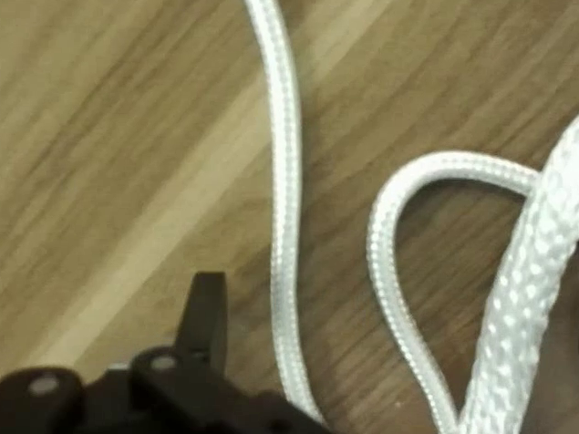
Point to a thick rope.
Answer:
[520, 309]

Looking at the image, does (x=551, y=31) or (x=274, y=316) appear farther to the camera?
(x=274, y=316)

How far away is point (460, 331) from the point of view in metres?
0.170

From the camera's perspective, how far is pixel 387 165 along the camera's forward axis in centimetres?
15.6

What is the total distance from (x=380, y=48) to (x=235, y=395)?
0.084 m

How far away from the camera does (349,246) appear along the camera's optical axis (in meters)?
0.162

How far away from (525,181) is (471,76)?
27 mm

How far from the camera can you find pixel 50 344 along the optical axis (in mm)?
171

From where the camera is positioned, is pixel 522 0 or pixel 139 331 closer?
pixel 522 0

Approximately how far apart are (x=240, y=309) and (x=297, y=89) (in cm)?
5.7

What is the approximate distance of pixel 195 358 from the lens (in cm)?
11.8

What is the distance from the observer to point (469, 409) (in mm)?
164

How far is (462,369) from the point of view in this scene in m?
0.174

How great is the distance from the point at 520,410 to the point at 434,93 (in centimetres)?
7.6

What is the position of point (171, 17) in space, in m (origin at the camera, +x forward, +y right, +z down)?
(0.144, -0.026, -0.043)

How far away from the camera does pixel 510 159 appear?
0.156 metres

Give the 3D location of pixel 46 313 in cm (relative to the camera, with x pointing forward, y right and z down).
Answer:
(16.8, -6.1, 2.4)
